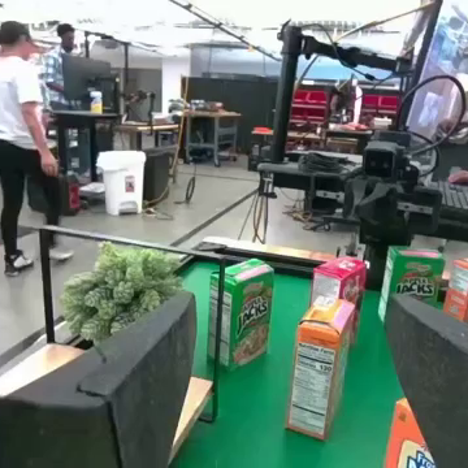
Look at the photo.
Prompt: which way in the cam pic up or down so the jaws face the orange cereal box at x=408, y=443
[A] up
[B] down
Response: [B] down

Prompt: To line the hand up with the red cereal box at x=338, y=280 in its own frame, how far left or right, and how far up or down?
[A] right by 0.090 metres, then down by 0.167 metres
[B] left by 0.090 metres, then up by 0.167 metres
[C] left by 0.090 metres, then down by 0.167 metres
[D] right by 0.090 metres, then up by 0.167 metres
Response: [A] right by 0.090 metres, then down by 0.167 metres

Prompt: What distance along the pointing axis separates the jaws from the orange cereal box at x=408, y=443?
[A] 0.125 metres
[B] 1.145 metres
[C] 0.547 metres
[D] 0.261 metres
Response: [A] 0.125 metres

